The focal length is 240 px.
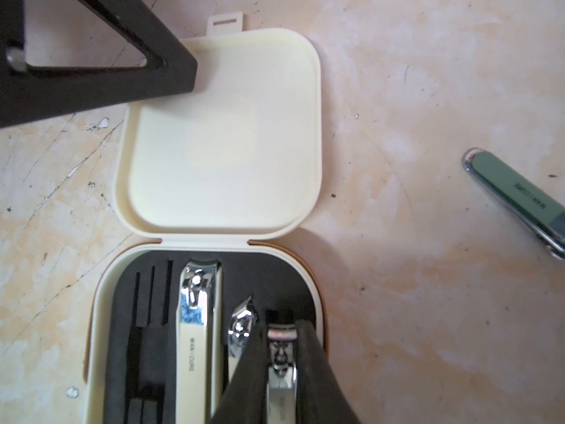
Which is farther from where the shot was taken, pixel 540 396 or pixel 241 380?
pixel 540 396

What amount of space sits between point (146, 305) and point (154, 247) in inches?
1.05

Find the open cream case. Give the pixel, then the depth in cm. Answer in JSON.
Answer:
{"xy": [95, 311], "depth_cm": 11.2}

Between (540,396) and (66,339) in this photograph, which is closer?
(540,396)

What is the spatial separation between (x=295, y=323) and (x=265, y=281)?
0.077 ft

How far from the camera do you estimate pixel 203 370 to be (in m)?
0.10

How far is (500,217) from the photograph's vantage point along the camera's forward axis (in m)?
0.12

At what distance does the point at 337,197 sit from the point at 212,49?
0.370 feet

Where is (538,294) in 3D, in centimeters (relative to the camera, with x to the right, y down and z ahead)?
(11.5, 3.4, 10.9)

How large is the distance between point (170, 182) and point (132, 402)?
10.1 centimetres

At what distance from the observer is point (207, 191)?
0.13 m

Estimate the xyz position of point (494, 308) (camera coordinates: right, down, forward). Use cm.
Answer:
(9.6, 4.1, 11.1)

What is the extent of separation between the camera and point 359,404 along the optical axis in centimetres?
11.2

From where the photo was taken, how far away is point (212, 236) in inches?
4.42

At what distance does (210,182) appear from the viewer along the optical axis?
0.13 metres

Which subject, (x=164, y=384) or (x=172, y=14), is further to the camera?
(x=172, y=14)

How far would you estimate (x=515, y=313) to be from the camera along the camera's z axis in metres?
0.11

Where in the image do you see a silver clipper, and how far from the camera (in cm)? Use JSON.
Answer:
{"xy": [281, 371], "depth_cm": 8.3}

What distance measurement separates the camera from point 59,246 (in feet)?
0.46
